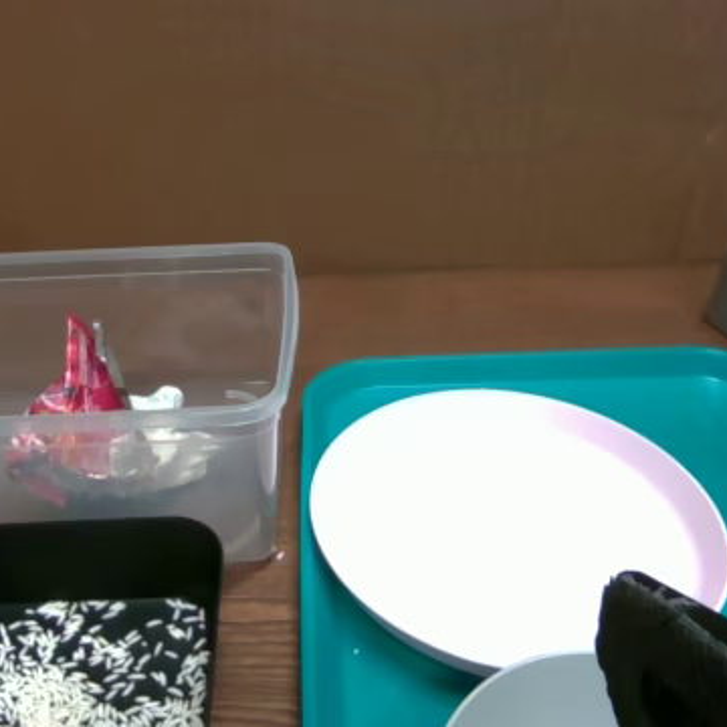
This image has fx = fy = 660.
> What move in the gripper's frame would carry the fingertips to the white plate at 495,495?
10.7 cm right, 13.8 cm down, 20.5 cm forward
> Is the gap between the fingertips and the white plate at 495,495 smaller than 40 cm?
yep
